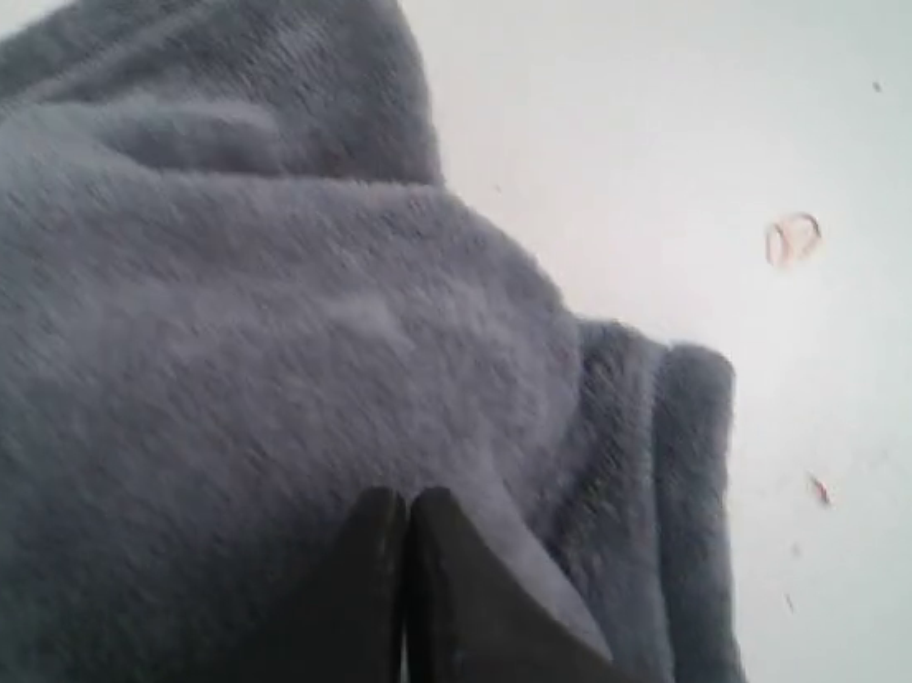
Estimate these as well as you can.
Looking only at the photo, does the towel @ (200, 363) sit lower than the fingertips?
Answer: No.
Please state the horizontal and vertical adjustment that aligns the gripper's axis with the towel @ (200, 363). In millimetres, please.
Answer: In the gripper's own frame, pointing the fingers straight at the towel @ (200, 363) calls for a shift of 36 millimetres to the left and 22 millimetres up.
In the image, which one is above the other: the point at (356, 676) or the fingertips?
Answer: In the image, the fingertips are above the point at (356, 676).
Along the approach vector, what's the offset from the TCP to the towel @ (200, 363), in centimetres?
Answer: The approach depth from the fingertips to the towel @ (200, 363) is about 3.7 centimetres.
